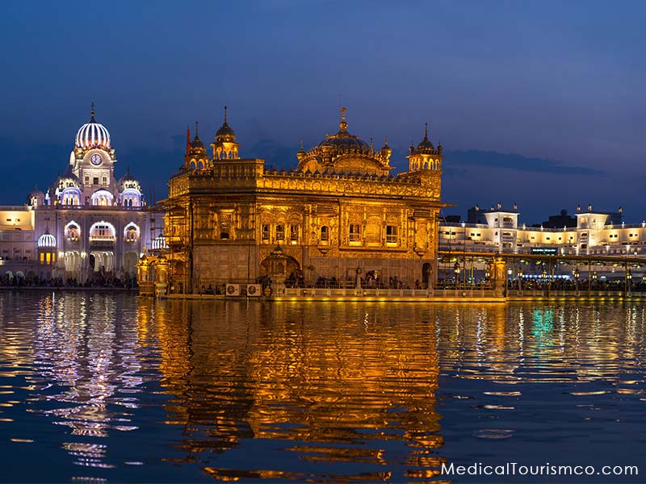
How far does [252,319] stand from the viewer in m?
33.6

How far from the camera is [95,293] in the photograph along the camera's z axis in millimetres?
72375

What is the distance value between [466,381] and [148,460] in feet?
24.3

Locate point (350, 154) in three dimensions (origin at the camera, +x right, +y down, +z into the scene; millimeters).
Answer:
(2168, -6817, 69250)

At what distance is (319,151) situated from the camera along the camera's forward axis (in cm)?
7219

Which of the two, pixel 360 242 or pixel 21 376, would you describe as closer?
pixel 21 376

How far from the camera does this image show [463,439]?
10.2 metres

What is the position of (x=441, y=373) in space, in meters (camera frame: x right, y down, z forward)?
(2.16, 2.41, 16.27)

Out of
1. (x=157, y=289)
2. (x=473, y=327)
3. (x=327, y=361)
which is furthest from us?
(x=157, y=289)

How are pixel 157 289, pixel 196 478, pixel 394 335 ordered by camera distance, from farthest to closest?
1. pixel 157 289
2. pixel 394 335
3. pixel 196 478

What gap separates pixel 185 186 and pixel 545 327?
1499 inches

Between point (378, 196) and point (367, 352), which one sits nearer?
point (367, 352)

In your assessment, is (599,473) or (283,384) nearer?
(599,473)

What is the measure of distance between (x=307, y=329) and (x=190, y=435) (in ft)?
58.0

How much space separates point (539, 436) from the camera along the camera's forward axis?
34.3 ft

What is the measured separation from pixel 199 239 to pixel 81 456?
5190 centimetres

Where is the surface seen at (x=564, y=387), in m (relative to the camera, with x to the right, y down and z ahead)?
(3.96, 2.39, 14.57)

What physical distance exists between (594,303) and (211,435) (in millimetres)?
57892

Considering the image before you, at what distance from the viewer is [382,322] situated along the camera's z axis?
3281 centimetres

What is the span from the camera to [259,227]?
61469 mm

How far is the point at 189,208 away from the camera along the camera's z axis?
61875 millimetres

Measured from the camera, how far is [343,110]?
76.6 metres

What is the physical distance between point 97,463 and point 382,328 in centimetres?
2031
